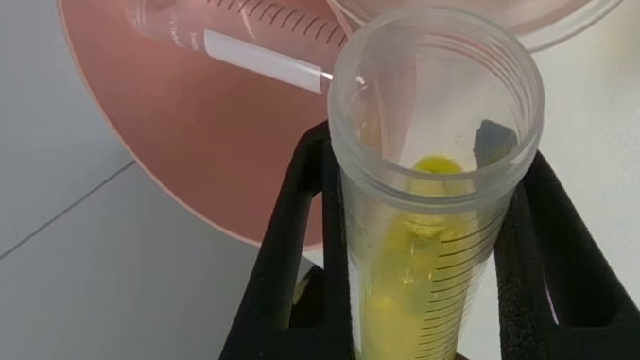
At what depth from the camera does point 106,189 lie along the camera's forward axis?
435 millimetres

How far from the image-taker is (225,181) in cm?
28.3

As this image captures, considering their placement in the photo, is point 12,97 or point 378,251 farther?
point 12,97

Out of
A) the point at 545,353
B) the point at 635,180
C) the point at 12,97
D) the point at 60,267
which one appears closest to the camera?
the point at 545,353

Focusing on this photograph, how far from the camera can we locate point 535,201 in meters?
0.103

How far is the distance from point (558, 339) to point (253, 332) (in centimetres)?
3.9

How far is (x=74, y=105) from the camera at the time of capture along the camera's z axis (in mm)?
373

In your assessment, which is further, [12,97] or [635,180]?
[12,97]

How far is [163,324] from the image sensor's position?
0.597 metres

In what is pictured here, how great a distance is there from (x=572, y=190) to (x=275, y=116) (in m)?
0.140

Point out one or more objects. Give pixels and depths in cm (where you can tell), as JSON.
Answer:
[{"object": "pink round bowl", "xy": [181, 118], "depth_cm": 28.9}, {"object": "emptied clear tube", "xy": [229, 19]}, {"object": "clear graduated plastic test tube", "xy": [428, 222]}]

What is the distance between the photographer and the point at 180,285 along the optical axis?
59.3 centimetres

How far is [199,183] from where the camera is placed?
28.3 centimetres

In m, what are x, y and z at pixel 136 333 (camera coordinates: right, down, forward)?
(-0.161, 0.136, 0.559)

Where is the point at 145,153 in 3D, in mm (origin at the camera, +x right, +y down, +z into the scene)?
(-78, -12, 281)

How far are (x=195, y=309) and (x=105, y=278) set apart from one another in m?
0.173

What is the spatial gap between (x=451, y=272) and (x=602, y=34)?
13.8 cm

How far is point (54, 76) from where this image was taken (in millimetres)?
349
